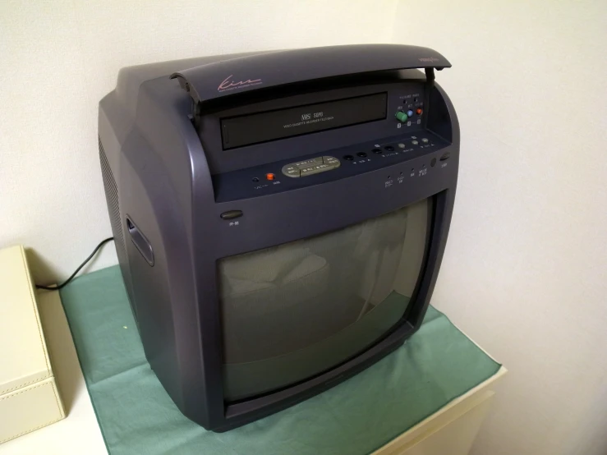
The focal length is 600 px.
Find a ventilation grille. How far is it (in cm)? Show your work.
Position in the image: (112, 205)
Edge pixels: (99, 138), (124, 263)
Apparent span = √((124 - 99)² + (263 - 138)²) = 127 px
Actual span ≈ 17.2 cm
Distance from the camera = focal length × actual span / apparent span = 600 × 17.2 / 127 = 81.3 cm
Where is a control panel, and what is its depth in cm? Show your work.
Position in the image: (339, 165)
Edge pixels: (214, 188), (448, 144)
Apparent span = √((448 - 214)² + (188 - 144)²) = 238 px
Actual span ≈ 26.7 cm
Distance from the camera = focal length × actual span / apparent span = 600 × 26.7 / 238 = 67.3 cm
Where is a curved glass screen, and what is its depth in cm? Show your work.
Position in the image: (316, 299)
Edge pixels: (224, 360), (429, 227)
Apparent span = √((429 - 224)² + (360 - 227)²) = 244 px
Actual span ≈ 29.9 cm
Distance from the camera = focal length × actual span / apparent span = 600 × 29.9 / 244 = 73.5 cm
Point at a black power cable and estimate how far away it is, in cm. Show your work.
Position in the image: (76, 270)
Edge pixels: (47, 290), (113, 237)
Apparent span = √((113 - 47)² + (290 - 237)²) = 85 px
Actual span ≈ 13.5 cm
Distance from the camera = focal length × actual span / apparent span = 600 × 13.5 / 85 = 95.3 cm
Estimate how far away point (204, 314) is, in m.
0.626
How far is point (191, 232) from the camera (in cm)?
58.1
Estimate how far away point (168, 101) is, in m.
0.610
